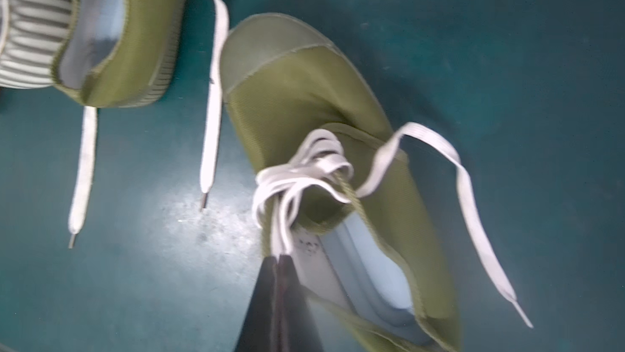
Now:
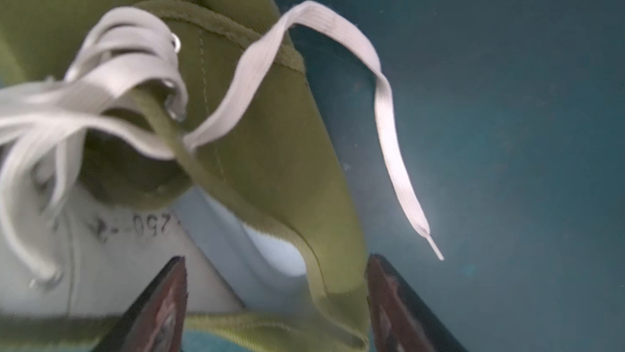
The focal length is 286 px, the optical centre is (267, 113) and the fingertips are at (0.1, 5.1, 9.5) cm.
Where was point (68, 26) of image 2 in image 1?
[284, 133]
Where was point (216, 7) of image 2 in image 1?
[358, 126]
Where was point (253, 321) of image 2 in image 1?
[369, 328]
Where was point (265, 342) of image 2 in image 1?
[379, 348]
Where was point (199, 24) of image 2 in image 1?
[350, 135]
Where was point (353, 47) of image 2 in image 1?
[437, 146]
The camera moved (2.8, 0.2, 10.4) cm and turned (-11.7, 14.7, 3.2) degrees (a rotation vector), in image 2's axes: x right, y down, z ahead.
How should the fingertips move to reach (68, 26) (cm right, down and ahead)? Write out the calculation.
Match in image 1: (284, 133)
Lens distortion: small
With the camera's turn undone = (284, 133) rotated by (11.7, -14.7, -3.2) degrees = (209, 75)
Disparity in x = 209 - 68 = 141 px
Pixels from centre = 209 - 267 = -58 px
Depth = (focal length * move right - pixels from centre * move ahead) / disparity = (286 * 2.8 - (-58) * 10.4) / 141 = (800.8 - (-603.2)) / 141 = 1404 / 141 = 10.0 cm
Right of the camera ~ -7.0 cm
Down from the camera ~ -2.8 cm
From the fingertips = (right, down, depth) - fingertips = (-7.0, -2.8, 10.0) - (0.1, 5.1, 9.5) = (-7.1, -7.9, 0.5) cm
Between the fingers? no
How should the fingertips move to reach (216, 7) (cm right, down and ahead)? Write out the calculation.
Match in image 1: (358, 126)
Lens distortion: small
With the camera's turn undone = (358, 126) rotated by (11.7, -14.7, -3.2) degrees = (281, 65)
Disparity in x = 281 - 216 = 65 px
Pixels from centre = 281 - 267 = 14 px
Depth = (focal length * move right - pixels from centre * move ahead) / disparity = (286 * 2.8 - 14 * 10.4) / 65 = (800.8 - 145.6) / 65 = 655.2 / 65 = 10.1 cm
Right of the camera ~ -1.8 cm
Down from the camera ~ -3.5 cm
From the fingertips = (right, down, depth) - fingertips = (-1.8, -3.5, 10.1) - (0.1, 5.1, 9.5) = (-1.9, -8.6, 0.6) cm
Between the fingers? no
